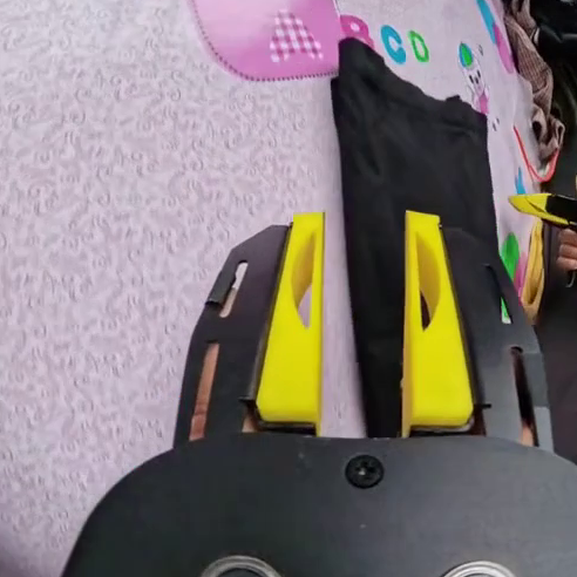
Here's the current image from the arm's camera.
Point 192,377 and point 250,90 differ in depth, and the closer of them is point 192,377.
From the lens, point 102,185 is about 13.9 cm away.
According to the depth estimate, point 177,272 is 16.5 cm from the camera.
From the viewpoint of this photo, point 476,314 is 7.7 cm away.
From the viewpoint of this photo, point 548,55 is 51.4 cm away.
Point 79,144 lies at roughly 12.9 cm from the camera.
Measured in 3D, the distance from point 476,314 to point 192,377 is 7.2 cm.
